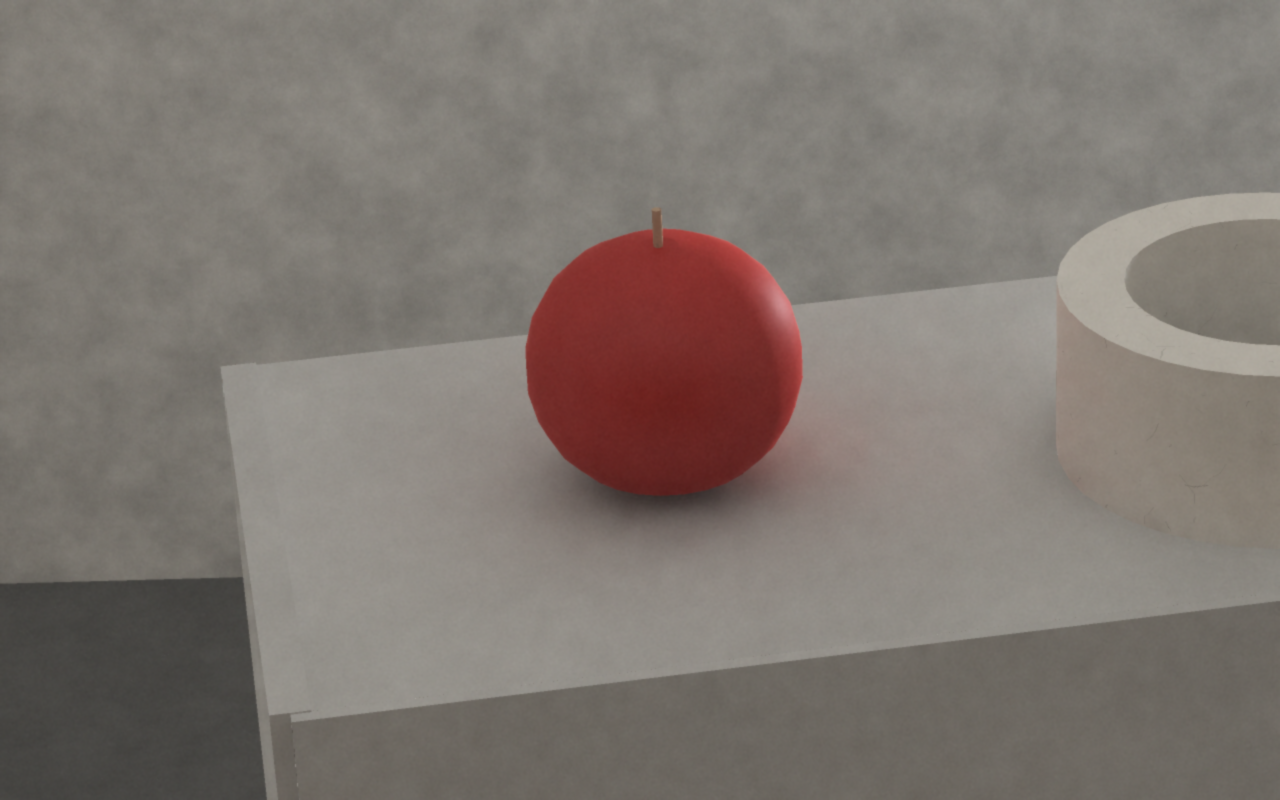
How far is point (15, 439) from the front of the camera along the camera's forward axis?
3637 millimetres

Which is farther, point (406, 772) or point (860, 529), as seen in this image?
point (860, 529)

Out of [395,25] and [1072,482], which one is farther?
[395,25]

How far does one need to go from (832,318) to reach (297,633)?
0.709 ft

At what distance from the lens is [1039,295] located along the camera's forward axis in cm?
107.5

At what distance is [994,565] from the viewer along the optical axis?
0.938 metres

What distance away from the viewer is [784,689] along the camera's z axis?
905mm

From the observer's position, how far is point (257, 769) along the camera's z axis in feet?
11.102

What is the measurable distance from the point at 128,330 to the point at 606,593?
105.98 inches

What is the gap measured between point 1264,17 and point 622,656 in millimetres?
2597

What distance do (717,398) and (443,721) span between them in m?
0.112

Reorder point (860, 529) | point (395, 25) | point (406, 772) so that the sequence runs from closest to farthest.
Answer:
point (406, 772)
point (860, 529)
point (395, 25)

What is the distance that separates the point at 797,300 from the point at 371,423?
253.7 centimetres

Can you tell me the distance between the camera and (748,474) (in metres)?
0.987

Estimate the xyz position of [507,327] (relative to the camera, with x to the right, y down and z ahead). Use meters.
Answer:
(-0.125, -0.069, 3.569)

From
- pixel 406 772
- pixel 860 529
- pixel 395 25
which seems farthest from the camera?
pixel 395 25

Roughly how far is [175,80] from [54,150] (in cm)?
13.7

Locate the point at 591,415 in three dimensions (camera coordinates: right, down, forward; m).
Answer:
(-0.012, 0.004, 0.946)

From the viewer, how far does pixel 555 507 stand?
975 millimetres

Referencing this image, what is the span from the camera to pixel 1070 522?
0.956 meters

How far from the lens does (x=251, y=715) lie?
11.375 feet

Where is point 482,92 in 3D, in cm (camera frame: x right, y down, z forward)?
(-14.5, -28.2, 346.1)
